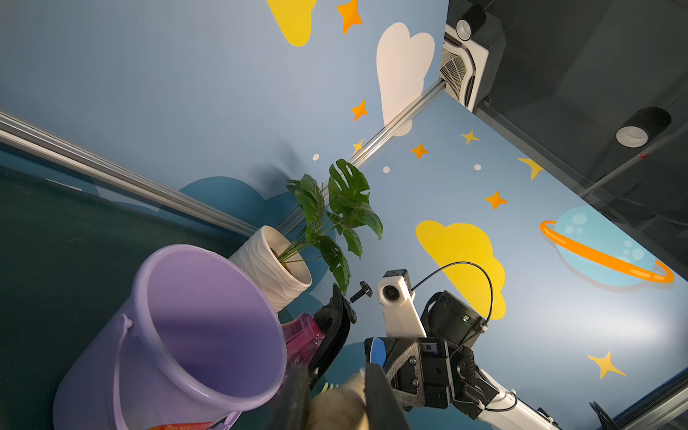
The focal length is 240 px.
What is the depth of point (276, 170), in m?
0.70
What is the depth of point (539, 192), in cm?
69.9
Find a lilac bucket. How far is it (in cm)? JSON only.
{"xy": [194, 312], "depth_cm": 35.4}
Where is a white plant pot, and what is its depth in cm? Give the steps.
Position in the image: (280, 285)
Opposite edges: (248, 239), (298, 294)
Apparent span = sqrt((298 - 248)**2 + (294 - 239)**2) = 74 px
True span ~ 17.6 cm
Distance = focal length * true span / apparent span = 240 * 17.6 / 74 = 57.1 cm
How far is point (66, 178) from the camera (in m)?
0.41
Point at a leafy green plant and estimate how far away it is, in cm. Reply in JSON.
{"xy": [347, 212], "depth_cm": 61.8}
